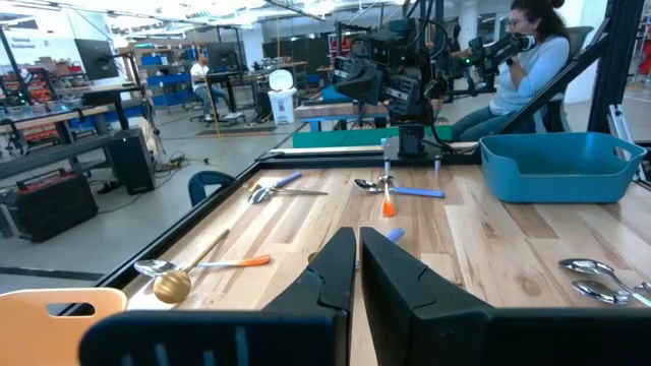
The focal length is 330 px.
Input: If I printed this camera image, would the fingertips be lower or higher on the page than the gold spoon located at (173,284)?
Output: higher
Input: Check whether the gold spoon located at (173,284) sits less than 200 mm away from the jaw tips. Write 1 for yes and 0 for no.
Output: 0
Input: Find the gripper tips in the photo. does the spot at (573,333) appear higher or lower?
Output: lower
